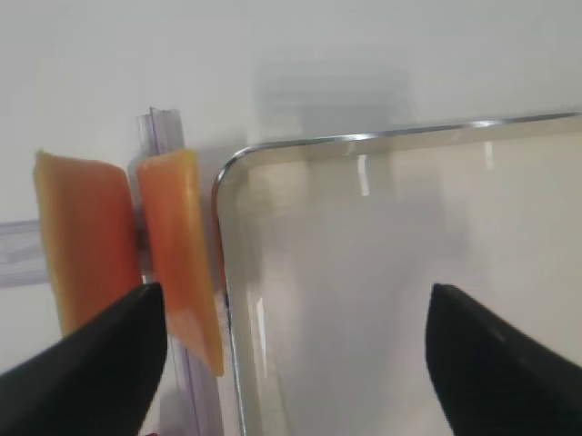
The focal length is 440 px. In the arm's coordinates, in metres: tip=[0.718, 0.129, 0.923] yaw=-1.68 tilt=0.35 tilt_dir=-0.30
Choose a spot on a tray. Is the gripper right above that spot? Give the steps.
Tray: pixel (340, 229)
Where the gripper would land: (276, 239)
Gap right in the picture ≈ 0.037 m
Gap up in the picture ≈ 0.005 m
Picture right, in the arm's axes = (cos(yaw), sin(yaw)) = (cos(-1.68), sin(-1.68)) = (-0.109, -0.994)
Picture up, in the arm's axes = (-sin(yaw), cos(yaw)) = (0.994, -0.109)
Move = gap right · picture right + gap up · picture up = 0.037 · (-0.109, -0.994) + 0.005 · (0.994, -0.109) = (0.001, -0.037) m
Goal = tip + move = (0.718, 0.129) + (0.001, -0.037) = (0.719, 0.092) m
Distance to move = √(0.001² + (-0.037)²) = 0.037 m
Lined up (within 0.02 m)? 0.037 ≥ 0.02, so no
